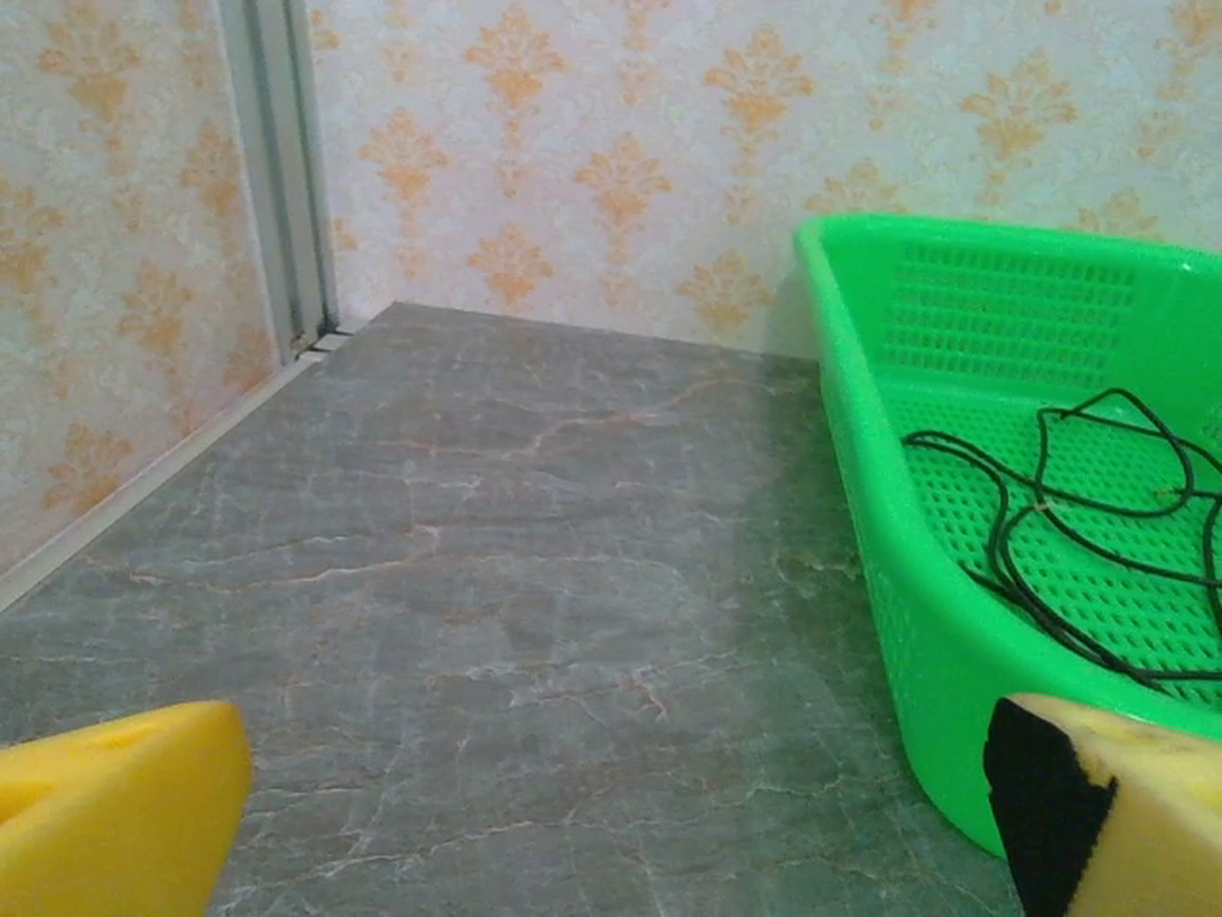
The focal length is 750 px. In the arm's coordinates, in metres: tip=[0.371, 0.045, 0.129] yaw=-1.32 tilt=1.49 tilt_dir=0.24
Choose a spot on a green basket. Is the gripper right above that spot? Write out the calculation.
Green basket: at (957, 325)
Where the gripper would land: below the image
Gap right in the image ≈ 0.212 m
Gap up in the image ≈ 0.359 m
Image right, in the arm's axes = (cos(yaw), sin(yaw)) = (cos(-1.32), sin(-1.32)) = (0.248, -0.969)
Image up, in the arm's axes = (-sin(yaw), cos(yaw)) = (0.969, 0.248)
Move = gap right × image right + gap up × image up = 0.212 × (0.248, -0.969) + 0.359 × (0.969, 0.248) = (0.400, -0.116) m
Goal = tip + move = (0.371, 0.045) + (0.400, -0.116) = (0.771, -0.071) m
Length of the move = √(0.400² + (-0.116)²) = 0.416 m
Lined up (within 0.02 m)? 0.416 ≥ 0.02, so no
